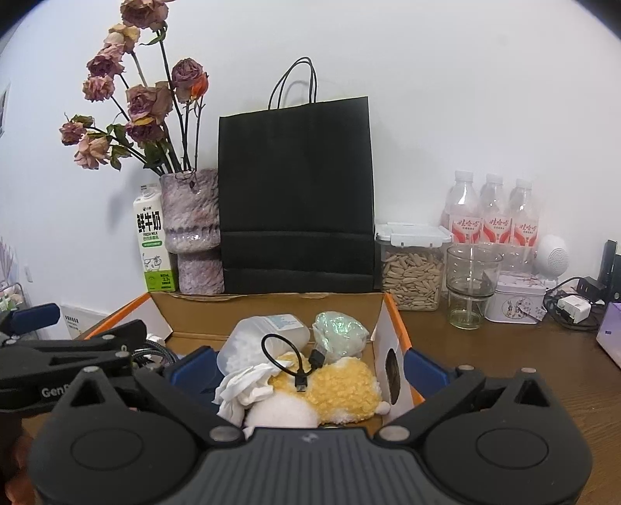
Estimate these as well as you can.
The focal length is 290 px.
<question>Is it the white cloth @ (x=245, y=389) or the brown wooden desk @ (x=505, y=361) that's farther from the camera?
a. the brown wooden desk
b. the white cloth</question>
<answer>a</answer>
<question>Camera distance of the small tin @ (x=520, y=299)?
a. 789 millimeters
b. 360 millimeters</question>
<answer>b</answer>
<question>How far are the white cloth @ (x=245, y=389) and the small tin @ (x=520, y=299) from each other?
a. 409 millimeters
b. 209 millimeters</question>
<answer>a</answer>
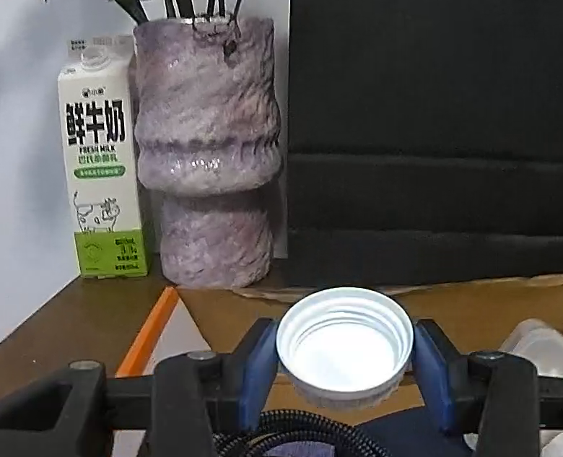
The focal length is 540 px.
<question>Is it the white screw cap @ (x=345, y=342) or the milk carton @ (x=99, y=164) that's farther from the camera?
a. the white screw cap
b. the milk carton</question>
<answer>b</answer>
<question>Camera distance of the black paper bag @ (x=442, y=99)?
a. 402 millimeters
b. 748 millimeters
c. 216 millimeters
d. 1392 millimeters</question>
<answer>a</answer>
<question>How far are the surface at (x=154, y=227) and the white screw cap @ (x=345, y=342) from each other?
a. 630 millimeters
b. 421 millimeters</question>
<answer>b</answer>
